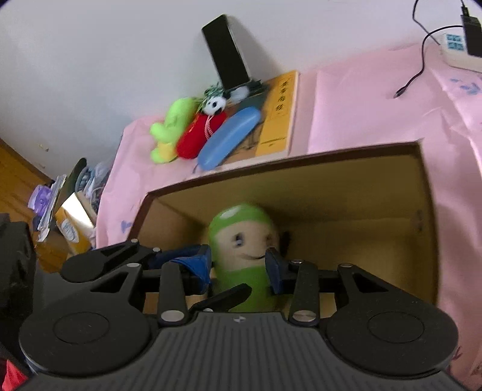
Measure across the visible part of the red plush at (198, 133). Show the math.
Real size ≈ 12.3 cm
Edges: (180, 157), (212, 116)
Size in the image = √((212 - 180)² + (157 - 116)²) = 52 px
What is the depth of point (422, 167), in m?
0.11
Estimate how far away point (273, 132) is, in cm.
37.0
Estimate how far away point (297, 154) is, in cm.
32.4
